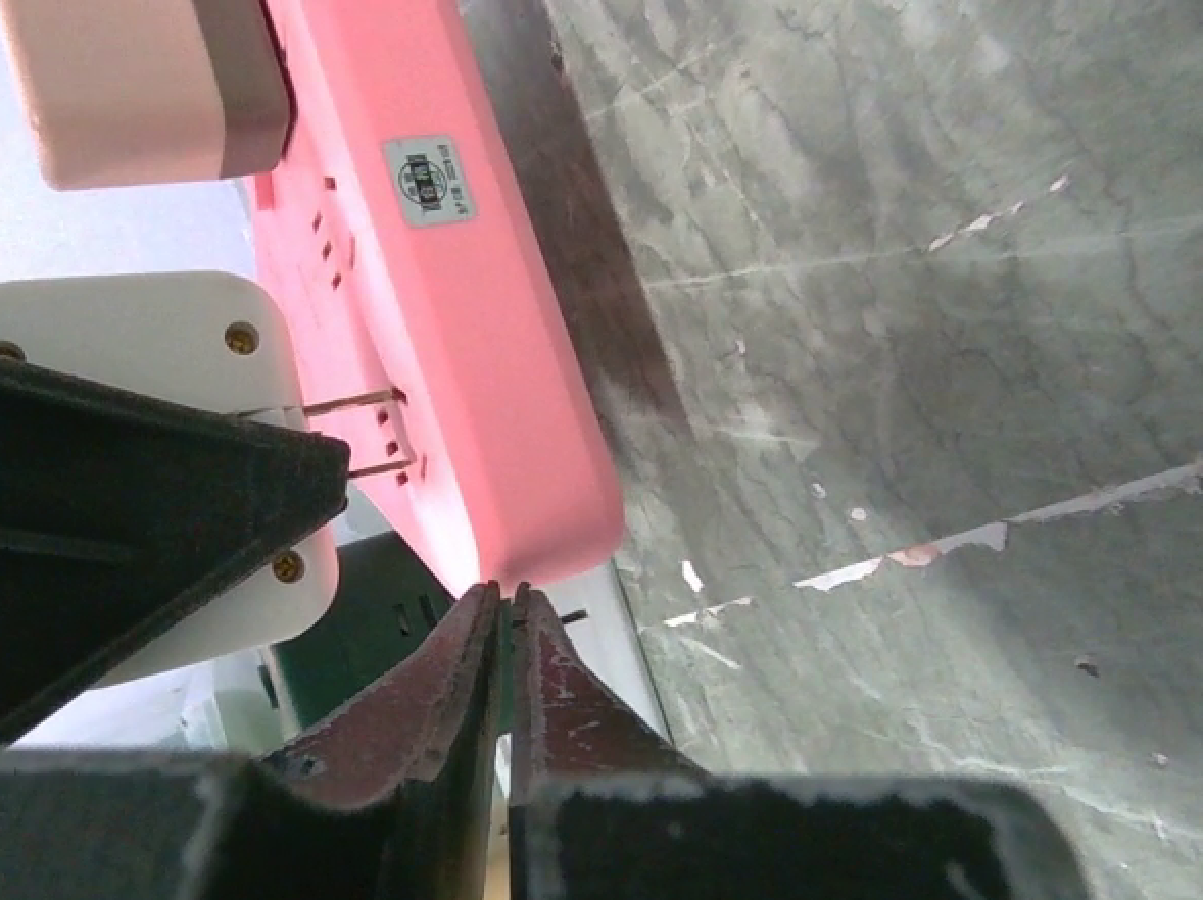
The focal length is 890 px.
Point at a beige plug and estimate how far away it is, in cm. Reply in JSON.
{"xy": [139, 84], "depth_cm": 16.5}
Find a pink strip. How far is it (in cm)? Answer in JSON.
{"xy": [476, 368], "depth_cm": 15.3}
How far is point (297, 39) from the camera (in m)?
0.167
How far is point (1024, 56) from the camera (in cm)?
9.5
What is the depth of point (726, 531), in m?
0.179
